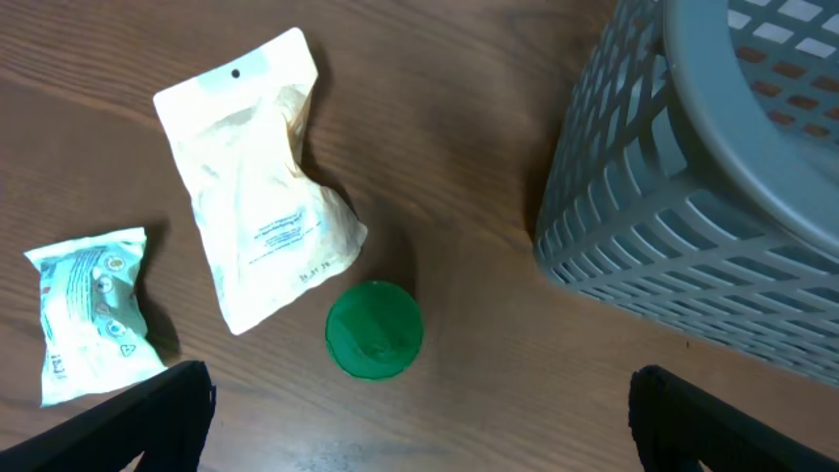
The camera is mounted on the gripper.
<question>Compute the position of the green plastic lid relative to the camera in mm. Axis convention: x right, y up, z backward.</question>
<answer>-32, -56, -282</answer>
